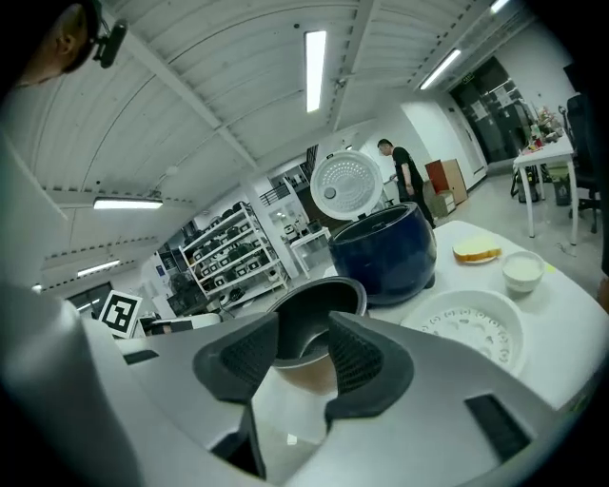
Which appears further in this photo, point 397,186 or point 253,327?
point 397,186

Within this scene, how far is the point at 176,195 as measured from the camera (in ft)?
7.977

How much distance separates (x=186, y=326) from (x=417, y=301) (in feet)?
1.520

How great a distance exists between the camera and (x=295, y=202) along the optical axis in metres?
5.320

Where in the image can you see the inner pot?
[309, 328]

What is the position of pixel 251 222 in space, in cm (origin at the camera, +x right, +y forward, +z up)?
(-100.0, 274.8, 37.3)

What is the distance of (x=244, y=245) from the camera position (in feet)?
9.487

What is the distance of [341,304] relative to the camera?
0.306 meters

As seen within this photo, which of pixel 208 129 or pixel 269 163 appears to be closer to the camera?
pixel 208 129

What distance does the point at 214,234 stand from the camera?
10.139ft

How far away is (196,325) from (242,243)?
9.896 ft

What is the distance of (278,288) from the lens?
9.758 ft

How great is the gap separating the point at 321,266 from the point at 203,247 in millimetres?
2837

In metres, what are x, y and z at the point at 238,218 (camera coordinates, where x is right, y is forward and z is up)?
(-1.360, 2.898, 0.482)

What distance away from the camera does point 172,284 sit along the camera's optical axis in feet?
11.533

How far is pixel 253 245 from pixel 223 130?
2.139m

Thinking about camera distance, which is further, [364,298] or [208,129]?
[208,129]

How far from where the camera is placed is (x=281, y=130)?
94.69 inches
